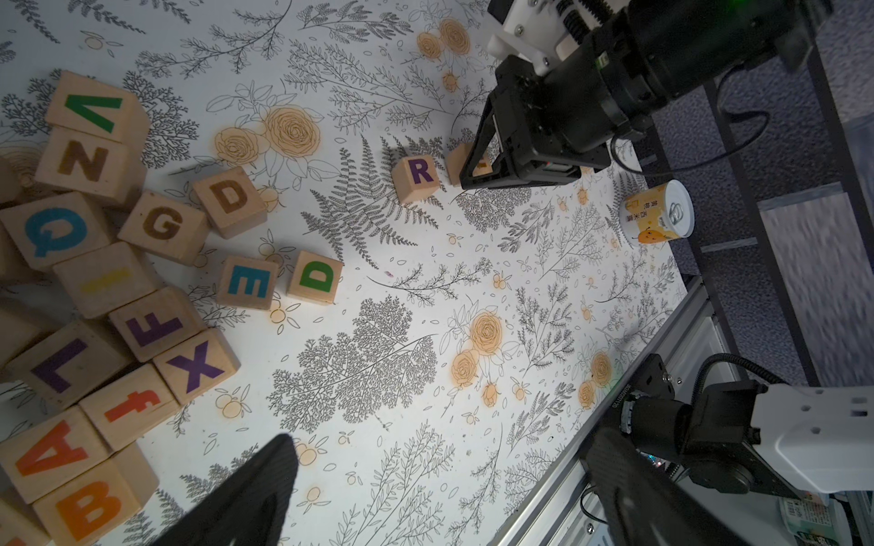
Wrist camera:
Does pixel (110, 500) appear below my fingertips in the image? Yes.
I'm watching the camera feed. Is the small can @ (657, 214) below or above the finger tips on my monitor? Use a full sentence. The small can @ (657, 214) appears above the finger tips in the frame.
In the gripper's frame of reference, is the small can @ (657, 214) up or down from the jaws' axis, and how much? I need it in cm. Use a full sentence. In the gripper's own frame, the vertical correction needed to align with the small can @ (657, 214) is 3.3 cm down.
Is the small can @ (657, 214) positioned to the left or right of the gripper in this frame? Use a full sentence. To bring the tool in line with the small can @ (657, 214), nudge it right.
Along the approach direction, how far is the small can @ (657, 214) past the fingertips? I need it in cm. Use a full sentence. Counting only the direction the gripper points, the small can @ (657, 214) is ahead of the jaw tips by 33.2 cm.
